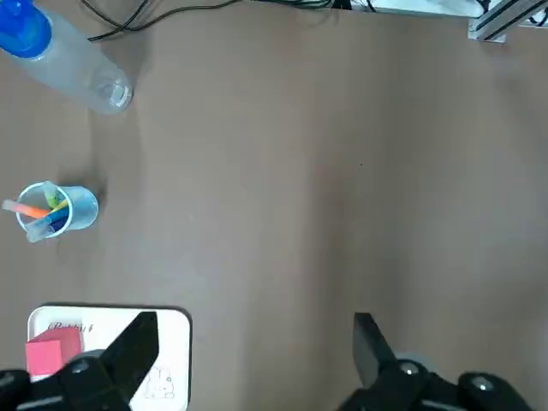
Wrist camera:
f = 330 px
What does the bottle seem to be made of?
The bottle seems to be made of plastic.

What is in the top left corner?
A clear bottle with a blue cap

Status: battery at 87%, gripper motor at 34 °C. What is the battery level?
The battery is at 87%.

Find the depth of the spot at x=112, y=104. I need it in cm. Answer in JSON.
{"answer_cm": 58.0}

What is the distance between the camera and the red foam block near x=45, y=354 in cm? Answer in JSON.
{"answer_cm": 57.7}

Estimate depth: the spot at x=475, y=41. I need it in cm. Answer in JSON.
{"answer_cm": 64.6}

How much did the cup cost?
Can't tell from the photo.

